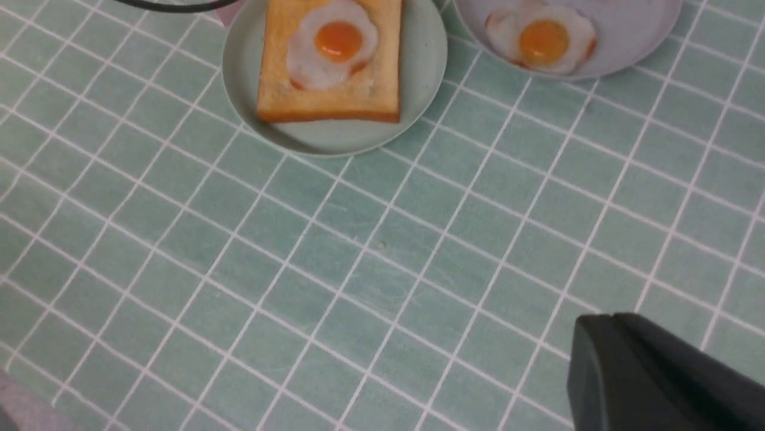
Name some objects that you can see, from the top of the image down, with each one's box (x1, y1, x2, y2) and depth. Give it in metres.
1. fried egg: [286, 0, 379, 90], 0.450 m
2. fried egg: [485, 0, 597, 75], 0.454 m
3. green plate: [222, 0, 447, 156], 0.464 m
4. toast bread slice: [256, 0, 405, 123], 0.436 m

